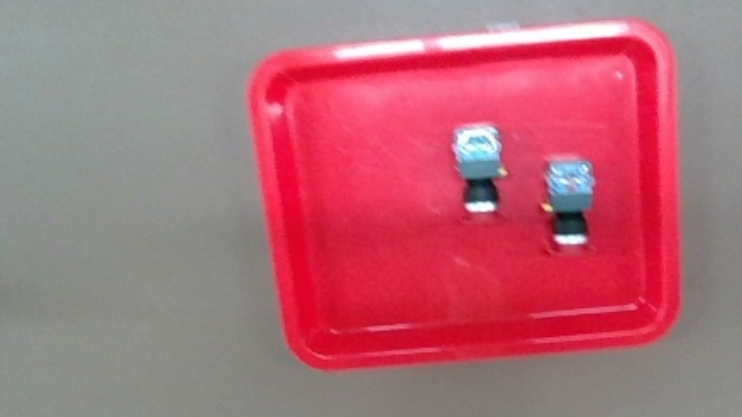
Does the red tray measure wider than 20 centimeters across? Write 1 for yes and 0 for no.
1
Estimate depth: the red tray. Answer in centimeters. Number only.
57.1
